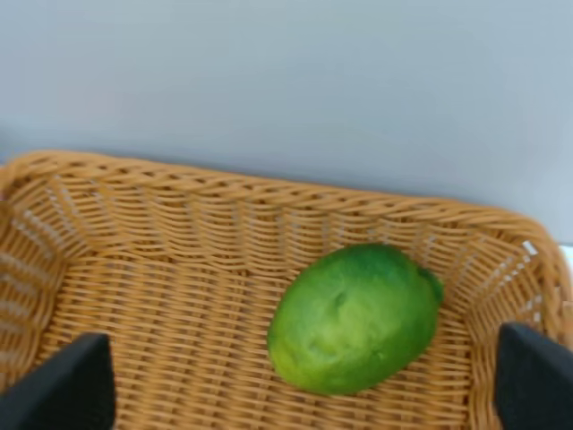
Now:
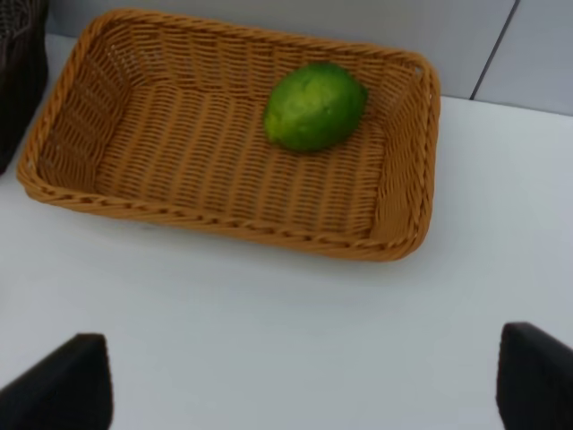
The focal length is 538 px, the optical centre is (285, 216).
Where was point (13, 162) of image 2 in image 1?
out of view
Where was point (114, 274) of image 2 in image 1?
out of view
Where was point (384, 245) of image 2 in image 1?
out of view
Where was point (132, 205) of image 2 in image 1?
out of view
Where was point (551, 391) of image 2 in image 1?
on the gripper
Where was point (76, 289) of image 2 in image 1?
out of view
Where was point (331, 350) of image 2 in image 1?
out of view
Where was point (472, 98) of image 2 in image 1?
out of view
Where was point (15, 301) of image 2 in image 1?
out of view
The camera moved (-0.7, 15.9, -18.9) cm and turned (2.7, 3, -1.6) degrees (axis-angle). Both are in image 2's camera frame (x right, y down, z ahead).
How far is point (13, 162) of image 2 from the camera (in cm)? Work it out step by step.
Same point in image 1: out of view, so can't triangulate
Depth by eye ≈ 47.1 cm
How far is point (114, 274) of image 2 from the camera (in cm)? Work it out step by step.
Same point in image 1: out of view, so can't triangulate
Depth by eye ≈ 42.6 cm
